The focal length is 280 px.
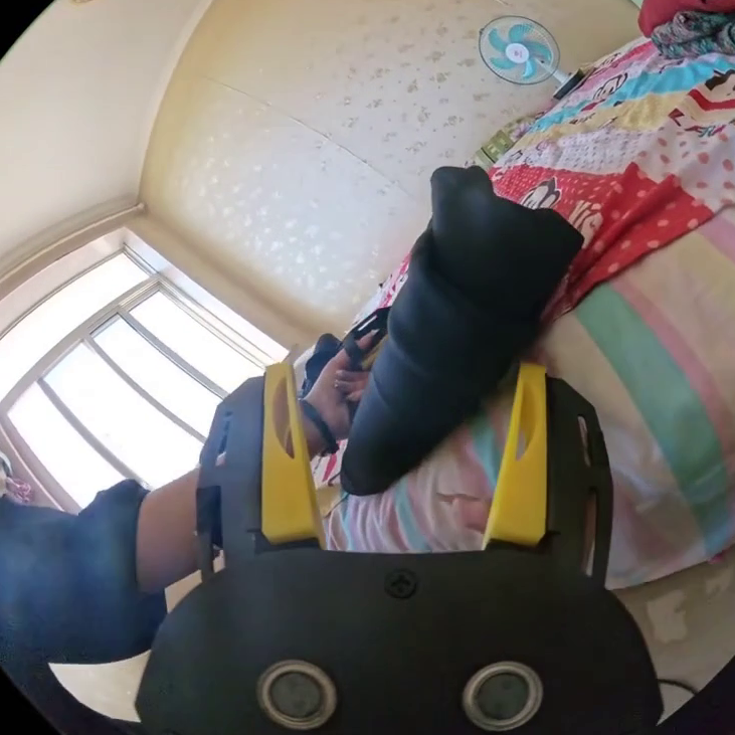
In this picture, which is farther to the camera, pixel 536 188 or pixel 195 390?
pixel 195 390

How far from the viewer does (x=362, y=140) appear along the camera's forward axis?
1426mm

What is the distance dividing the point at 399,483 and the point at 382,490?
25 millimetres

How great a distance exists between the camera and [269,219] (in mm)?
1928

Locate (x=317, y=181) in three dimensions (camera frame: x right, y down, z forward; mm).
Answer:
(-371, -1252, 1670)

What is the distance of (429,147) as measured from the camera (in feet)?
4.431

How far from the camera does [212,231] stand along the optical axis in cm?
209.0

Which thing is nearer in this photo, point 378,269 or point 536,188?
point 536,188

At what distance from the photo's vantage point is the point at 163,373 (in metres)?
1.755

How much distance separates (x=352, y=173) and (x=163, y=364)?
185.4 centimetres

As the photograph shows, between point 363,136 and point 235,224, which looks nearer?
point 363,136

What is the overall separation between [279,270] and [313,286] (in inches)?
12.71

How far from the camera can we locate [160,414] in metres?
1.591

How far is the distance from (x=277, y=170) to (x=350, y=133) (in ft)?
1.952

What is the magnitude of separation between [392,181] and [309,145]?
630 millimetres

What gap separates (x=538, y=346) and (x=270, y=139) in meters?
2.223

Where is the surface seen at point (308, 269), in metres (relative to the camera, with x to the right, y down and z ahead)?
(-0.471, -0.750, 2.103)

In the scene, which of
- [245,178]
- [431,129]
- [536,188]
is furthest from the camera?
[245,178]

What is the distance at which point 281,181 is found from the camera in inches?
67.86

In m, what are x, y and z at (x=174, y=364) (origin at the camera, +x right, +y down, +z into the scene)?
(-1.434, -0.021, 1.839)

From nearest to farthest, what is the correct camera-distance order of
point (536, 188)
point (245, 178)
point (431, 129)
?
1. point (536, 188)
2. point (431, 129)
3. point (245, 178)

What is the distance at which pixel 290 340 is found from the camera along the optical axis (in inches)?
90.08

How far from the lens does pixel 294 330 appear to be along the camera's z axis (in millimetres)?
2366
